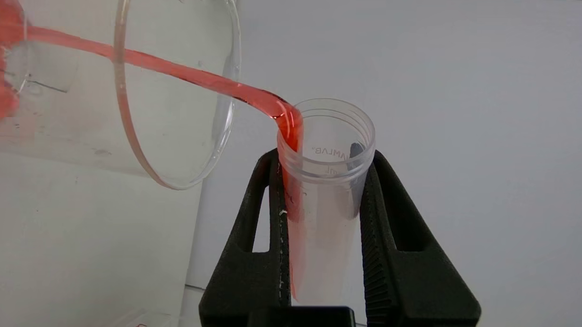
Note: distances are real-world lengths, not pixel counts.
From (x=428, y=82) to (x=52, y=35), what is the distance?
34.1 centimetres

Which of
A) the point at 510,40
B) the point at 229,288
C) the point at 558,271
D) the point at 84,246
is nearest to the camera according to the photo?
the point at 229,288

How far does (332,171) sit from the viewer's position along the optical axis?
0.14 meters

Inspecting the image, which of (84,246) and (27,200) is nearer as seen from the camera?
(27,200)

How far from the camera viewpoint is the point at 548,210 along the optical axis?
325 millimetres

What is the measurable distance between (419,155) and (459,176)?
4.9cm

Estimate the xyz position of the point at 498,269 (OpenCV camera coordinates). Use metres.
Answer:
(0.225, 0.115, 0.327)

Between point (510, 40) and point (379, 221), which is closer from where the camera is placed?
point (379, 221)

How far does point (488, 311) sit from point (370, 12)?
362mm

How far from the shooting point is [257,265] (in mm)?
105

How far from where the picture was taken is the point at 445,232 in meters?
0.34

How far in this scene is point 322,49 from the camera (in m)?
0.38

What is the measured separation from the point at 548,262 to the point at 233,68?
16.49 inches

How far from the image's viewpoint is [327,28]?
0.38 m

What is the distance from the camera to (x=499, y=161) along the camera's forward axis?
33.5 centimetres

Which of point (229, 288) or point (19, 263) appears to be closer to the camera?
point (229, 288)

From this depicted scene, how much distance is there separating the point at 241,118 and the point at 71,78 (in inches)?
8.54

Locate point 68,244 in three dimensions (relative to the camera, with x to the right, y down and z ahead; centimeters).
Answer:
(-13.6, 4.9, 18.8)

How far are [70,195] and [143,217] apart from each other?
8.2cm

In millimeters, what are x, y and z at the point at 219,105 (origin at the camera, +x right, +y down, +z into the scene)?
(-89, -71, 388)

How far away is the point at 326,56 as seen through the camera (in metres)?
0.37

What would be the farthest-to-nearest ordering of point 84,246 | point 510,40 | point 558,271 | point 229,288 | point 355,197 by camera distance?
1. point 510,40
2. point 558,271
3. point 84,246
4. point 355,197
5. point 229,288

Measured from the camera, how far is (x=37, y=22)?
0.15m
